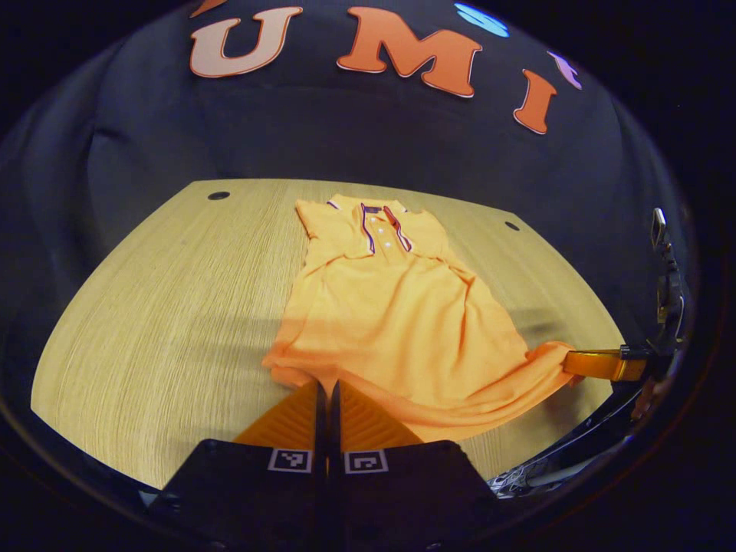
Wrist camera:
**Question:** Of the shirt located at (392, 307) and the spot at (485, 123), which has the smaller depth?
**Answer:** shirt located at (392, 307)

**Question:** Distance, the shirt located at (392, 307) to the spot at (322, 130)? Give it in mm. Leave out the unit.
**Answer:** 552

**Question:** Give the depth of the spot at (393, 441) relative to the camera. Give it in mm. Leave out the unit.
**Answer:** 80

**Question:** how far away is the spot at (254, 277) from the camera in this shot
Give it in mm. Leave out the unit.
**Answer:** 305

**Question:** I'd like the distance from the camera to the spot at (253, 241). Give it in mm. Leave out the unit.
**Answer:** 371

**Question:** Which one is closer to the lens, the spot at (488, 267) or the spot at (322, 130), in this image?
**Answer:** spot at (488, 267)

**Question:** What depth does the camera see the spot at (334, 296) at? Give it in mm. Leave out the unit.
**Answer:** 299

